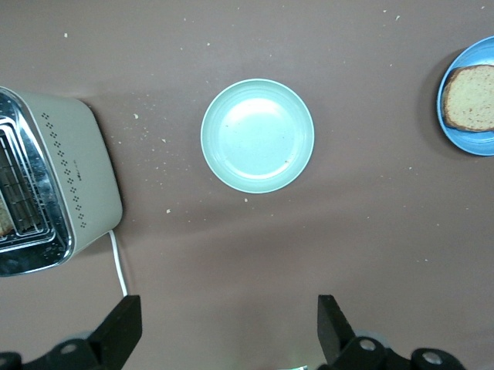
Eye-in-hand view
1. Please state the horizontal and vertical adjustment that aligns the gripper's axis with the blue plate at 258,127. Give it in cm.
Shift 2.5 centimetres right and 13.8 centimetres up.
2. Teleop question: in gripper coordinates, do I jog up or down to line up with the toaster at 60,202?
It's up.
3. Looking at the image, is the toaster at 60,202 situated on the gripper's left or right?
Left!
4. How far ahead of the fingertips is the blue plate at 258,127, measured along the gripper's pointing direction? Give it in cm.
38.7 centimetres ahead.
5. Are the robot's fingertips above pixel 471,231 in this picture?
No.
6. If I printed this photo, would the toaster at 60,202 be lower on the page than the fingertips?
No.
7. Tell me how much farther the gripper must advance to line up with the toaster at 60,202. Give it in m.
About 0.232 metres along the axis.
